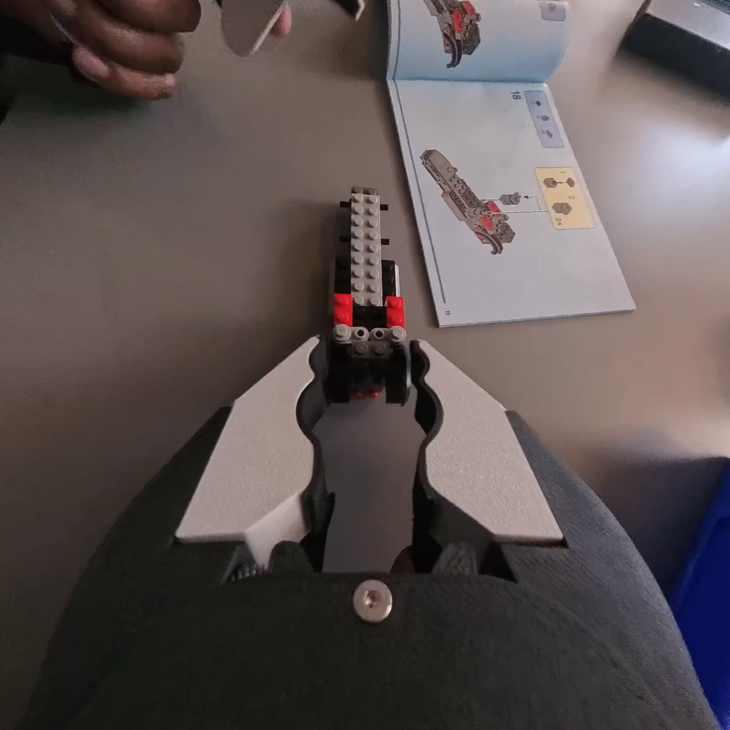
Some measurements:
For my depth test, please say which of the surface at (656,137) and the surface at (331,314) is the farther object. The surface at (656,137)
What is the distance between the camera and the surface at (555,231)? 21.3 centimeters
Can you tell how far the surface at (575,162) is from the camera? 23.5 centimeters
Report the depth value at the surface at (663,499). 16.3 centimeters
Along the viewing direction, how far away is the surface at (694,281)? 21.0 centimeters
